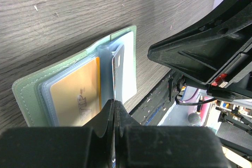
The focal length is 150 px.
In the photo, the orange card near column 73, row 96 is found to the left of the gripper.
